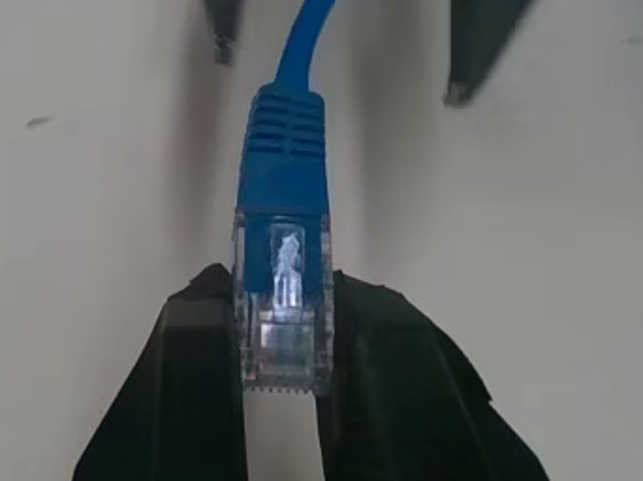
How far back from the lens is point (164,72) in millimetres? Just the number.
195
How far away from the viewer does point (98,254) sit in millimetres? Just the number.
162
Which is further into the scene, point (87,106) or point (153,449)?
point (87,106)
Can you tell me which is farther away, point (162,436) or point (51,357)?
point (51,357)
Please report the distance between the lens and point (237,395). (Unit: millimetres) Just the number.
71
Point (98,254) from point (51,357), distance in millimetres? Just the number.
26
